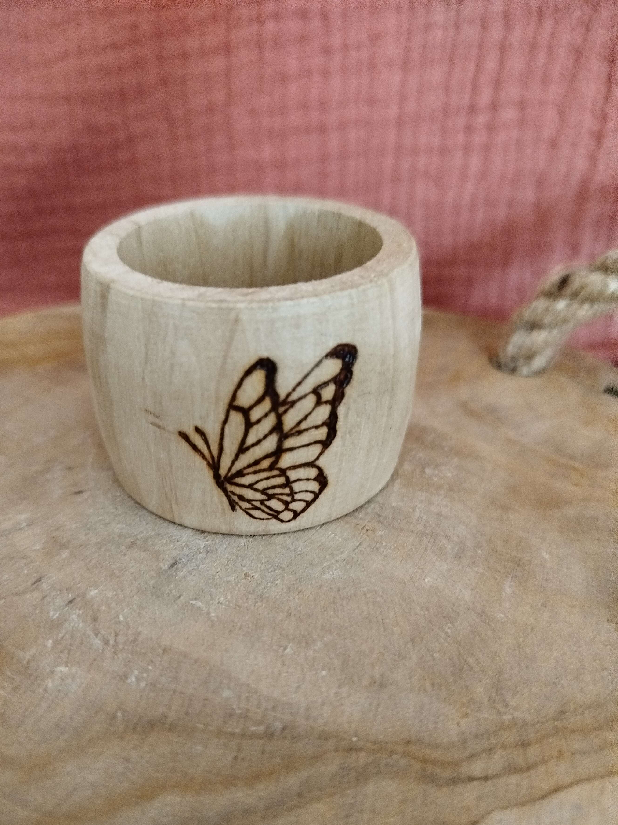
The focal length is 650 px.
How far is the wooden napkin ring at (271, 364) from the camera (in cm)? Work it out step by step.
Edge pixels: (84, 338), (420, 338)
Physical size ~ 5.4 cm
Size in the image = 420 - 84 = 336 px
Depth = focal length * physical size / size in the image = 650 * 5.4 / 336 = 10.4 cm
